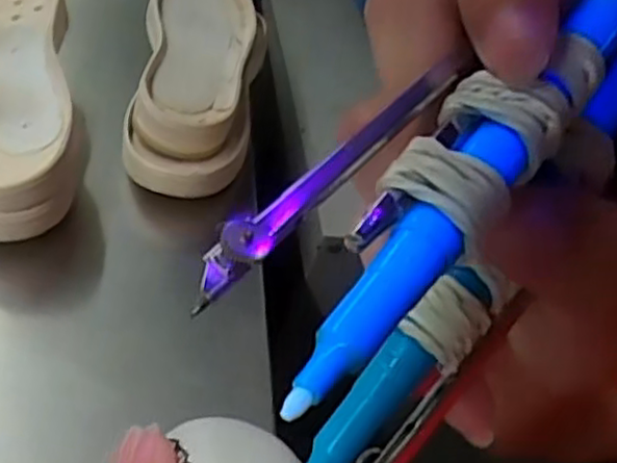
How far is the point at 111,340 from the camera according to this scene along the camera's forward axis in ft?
1.391

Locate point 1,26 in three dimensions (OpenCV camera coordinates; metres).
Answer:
(-0.233, -0.156, 0.522)

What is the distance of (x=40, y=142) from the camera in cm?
45.3

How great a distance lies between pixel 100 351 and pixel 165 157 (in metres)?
0.152

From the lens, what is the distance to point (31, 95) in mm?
480

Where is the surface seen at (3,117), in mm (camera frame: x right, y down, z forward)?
(-206, -77, 470)

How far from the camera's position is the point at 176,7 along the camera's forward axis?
58.4 cm

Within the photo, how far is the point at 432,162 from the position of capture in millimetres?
116

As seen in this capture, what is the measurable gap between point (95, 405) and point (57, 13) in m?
0.297

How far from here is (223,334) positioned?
446mm

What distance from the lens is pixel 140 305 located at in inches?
17.50

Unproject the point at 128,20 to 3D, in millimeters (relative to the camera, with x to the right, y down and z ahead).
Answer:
(-384, -452, 1512)

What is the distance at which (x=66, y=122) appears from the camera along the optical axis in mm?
458

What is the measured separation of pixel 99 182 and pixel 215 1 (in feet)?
0.621

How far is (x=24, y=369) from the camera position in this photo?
1.286 feet

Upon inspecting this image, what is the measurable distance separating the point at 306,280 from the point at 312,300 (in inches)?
0.67
